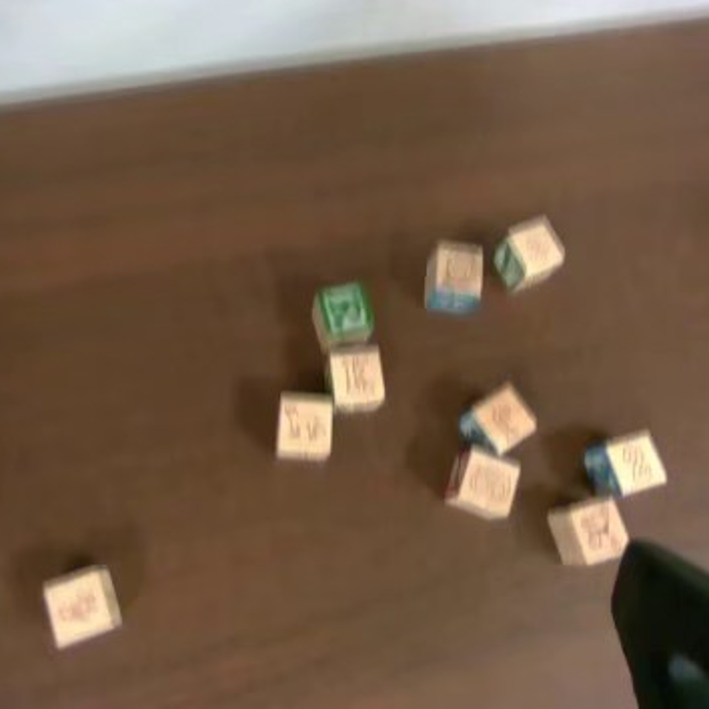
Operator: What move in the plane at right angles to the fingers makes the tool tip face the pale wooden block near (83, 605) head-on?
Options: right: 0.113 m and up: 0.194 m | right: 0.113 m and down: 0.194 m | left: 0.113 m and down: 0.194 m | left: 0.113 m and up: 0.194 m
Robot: left: 0.113 m and down: 0.194 m
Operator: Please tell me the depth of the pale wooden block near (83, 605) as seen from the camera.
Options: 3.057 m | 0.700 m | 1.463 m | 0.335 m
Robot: 0.335 m
